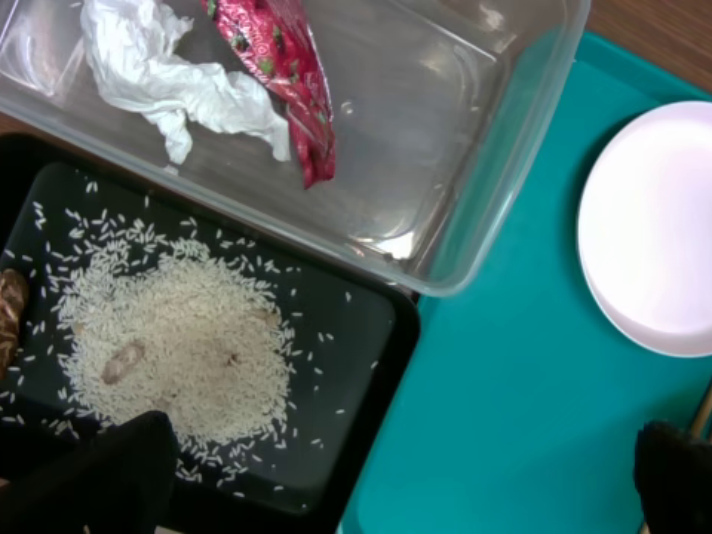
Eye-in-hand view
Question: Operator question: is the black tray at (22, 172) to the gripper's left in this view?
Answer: yep

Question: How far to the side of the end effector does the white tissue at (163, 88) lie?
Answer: left 13.9 cm

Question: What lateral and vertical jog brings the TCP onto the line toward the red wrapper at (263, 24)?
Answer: left 8.6 cm, then up 7.7 cm

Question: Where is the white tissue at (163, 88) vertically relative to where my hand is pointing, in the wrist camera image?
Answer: up 4.5 cm

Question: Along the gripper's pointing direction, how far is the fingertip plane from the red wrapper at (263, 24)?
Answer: about 24.5 cm

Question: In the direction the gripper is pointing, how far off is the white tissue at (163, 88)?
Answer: about 21.7 cm

